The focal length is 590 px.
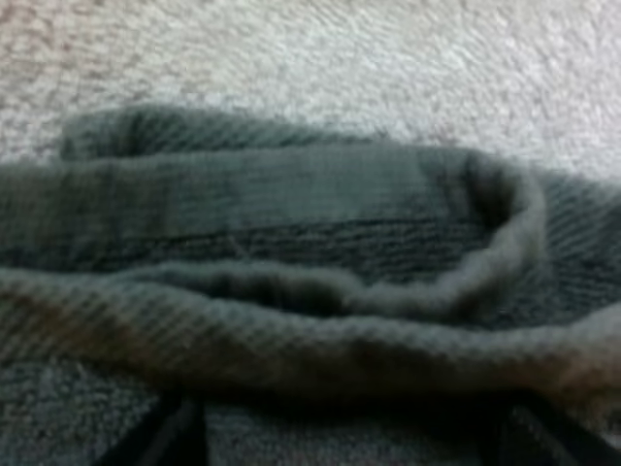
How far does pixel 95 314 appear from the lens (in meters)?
0.091

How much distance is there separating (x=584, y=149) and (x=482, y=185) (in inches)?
1.30

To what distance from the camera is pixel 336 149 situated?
4.14 inches

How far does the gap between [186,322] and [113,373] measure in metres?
0.015

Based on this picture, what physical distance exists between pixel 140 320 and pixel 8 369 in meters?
0.021

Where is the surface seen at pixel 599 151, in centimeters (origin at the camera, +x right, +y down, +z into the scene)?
(5.8, -1.9, 12.6)

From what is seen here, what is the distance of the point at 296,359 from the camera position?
91 mm

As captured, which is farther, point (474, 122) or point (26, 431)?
point (474, 122)

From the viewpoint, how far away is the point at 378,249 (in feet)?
0.339

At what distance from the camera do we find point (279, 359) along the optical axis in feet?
0.299

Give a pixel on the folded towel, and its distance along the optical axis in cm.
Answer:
[310,290], 9.8 cm

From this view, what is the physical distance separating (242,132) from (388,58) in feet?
0.119

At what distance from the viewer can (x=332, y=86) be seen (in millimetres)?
118

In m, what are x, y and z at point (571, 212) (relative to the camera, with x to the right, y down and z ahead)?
(0.046, -0.006, 0.110)

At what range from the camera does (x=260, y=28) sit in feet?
0.380

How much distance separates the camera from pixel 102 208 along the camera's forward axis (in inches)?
3.86

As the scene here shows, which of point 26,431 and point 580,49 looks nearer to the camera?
point 26,431
